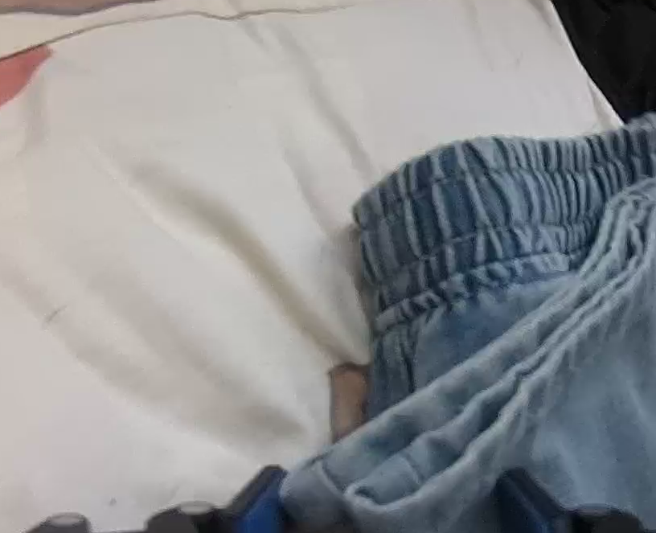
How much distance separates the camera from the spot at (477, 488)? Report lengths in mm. approx. 130 mm
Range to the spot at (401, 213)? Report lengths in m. approx. 0.19 m
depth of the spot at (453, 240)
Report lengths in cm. approx. 18 cm
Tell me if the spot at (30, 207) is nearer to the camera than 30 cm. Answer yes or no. yes
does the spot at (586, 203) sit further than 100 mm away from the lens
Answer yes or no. yes
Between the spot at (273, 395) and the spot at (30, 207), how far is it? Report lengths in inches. approx. 3 in
